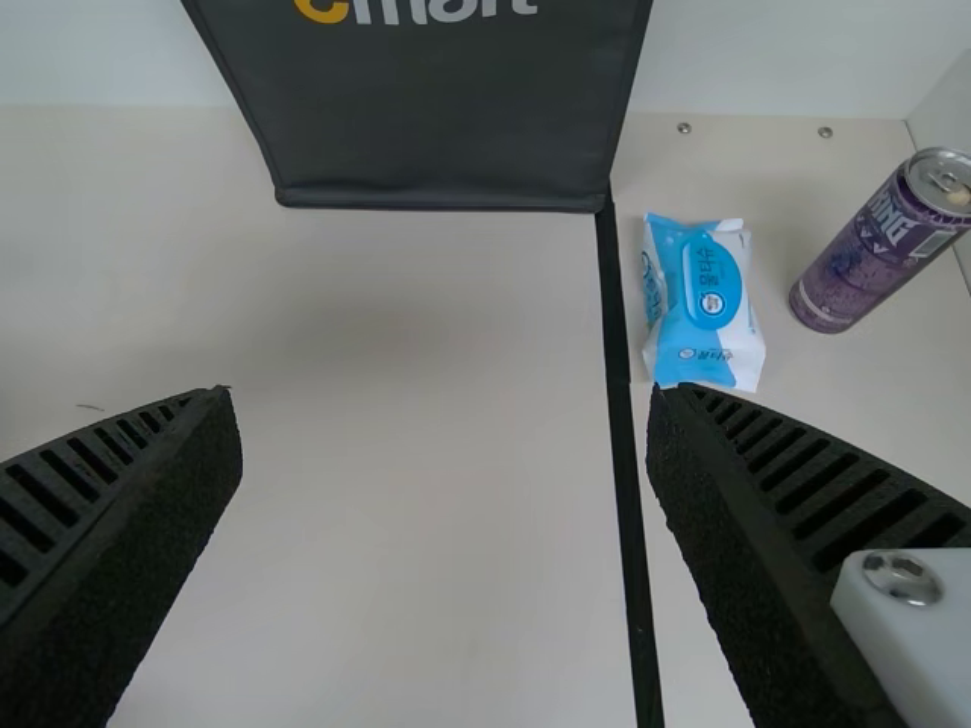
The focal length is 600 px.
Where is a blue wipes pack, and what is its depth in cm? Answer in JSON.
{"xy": [706, 304], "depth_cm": 44.0}
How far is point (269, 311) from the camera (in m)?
0.49
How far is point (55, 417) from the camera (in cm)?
45.1
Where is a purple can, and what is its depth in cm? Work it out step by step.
Pixel: (880, 252)
Endpoints: (861, 210), (914, 275)
Apparent size = sqrt((914 - 861)^2 + (275 - 210)^2) = 84 px
Actual size: about 5.8 cm
Distance = focal length * actual size / apparent size = 600 * 5.8 / 84 = 41.4 cm
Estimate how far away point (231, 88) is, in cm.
43.1
